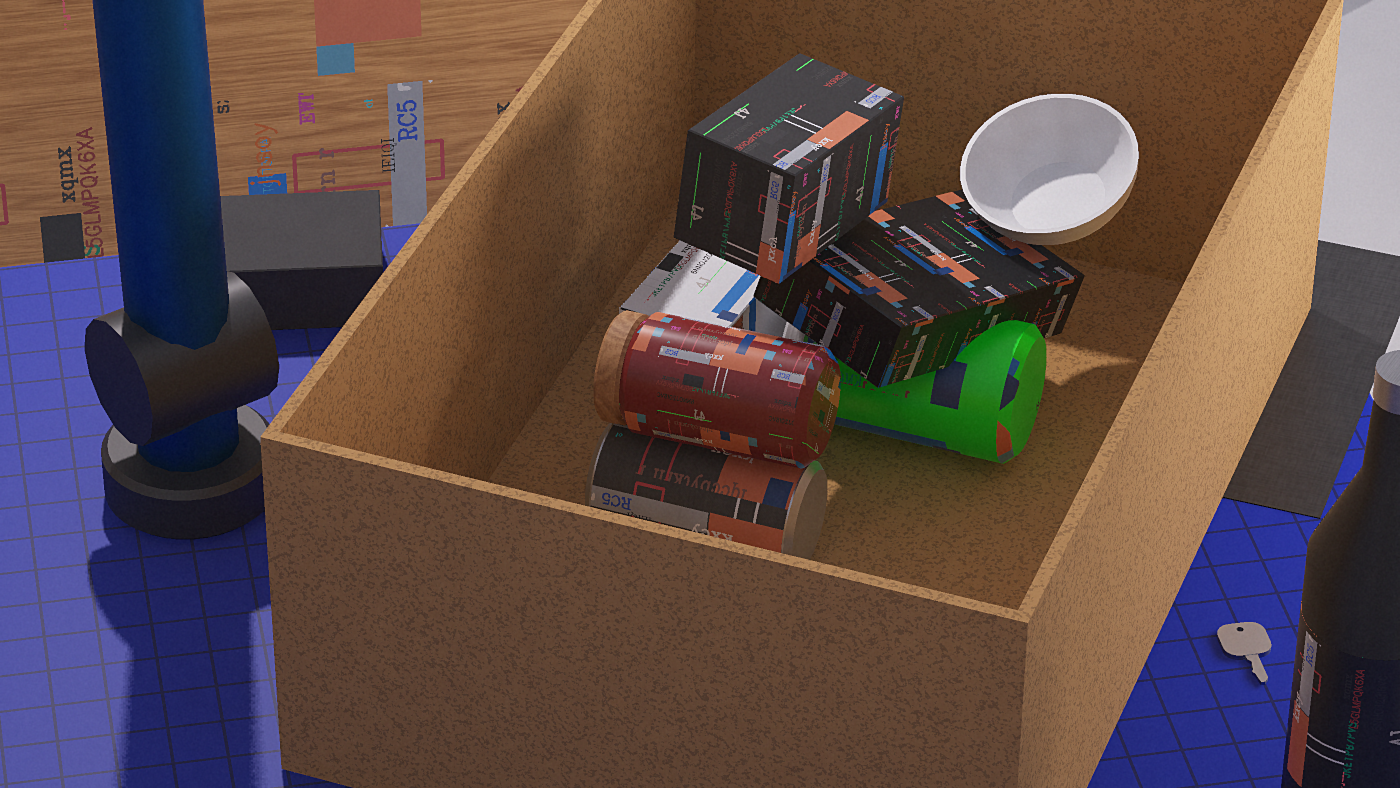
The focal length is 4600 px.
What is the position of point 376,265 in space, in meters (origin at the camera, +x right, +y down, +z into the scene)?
(-0.191, -0.076, 2.715)

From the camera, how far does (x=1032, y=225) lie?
2.673m

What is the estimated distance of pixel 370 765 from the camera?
2398 mm

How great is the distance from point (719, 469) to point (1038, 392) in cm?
22.2

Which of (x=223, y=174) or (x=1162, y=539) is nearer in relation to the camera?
(x=1162, y=539)

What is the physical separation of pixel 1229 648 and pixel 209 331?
22.96 inches

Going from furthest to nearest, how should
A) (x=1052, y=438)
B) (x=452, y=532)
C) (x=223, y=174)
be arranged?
(x=223, y=174)
(x=1052, y=438)
(x=452, y=532)

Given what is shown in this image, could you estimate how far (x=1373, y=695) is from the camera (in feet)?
7.491

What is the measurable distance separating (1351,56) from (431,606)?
232.6 centimetres

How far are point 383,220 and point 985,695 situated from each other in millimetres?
1101

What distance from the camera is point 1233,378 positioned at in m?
2.563

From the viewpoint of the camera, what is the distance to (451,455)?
8.359ft

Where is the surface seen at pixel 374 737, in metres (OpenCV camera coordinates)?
(-0.169, 0.178, 2.385)

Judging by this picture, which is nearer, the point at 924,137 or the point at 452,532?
the point at 452,532

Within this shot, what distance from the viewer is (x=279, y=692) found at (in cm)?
239.1

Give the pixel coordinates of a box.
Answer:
[787,167]

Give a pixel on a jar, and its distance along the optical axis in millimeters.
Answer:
(718,387), 2487 millimeters

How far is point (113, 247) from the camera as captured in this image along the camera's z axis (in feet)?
10.470

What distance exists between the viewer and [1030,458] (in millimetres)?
2636
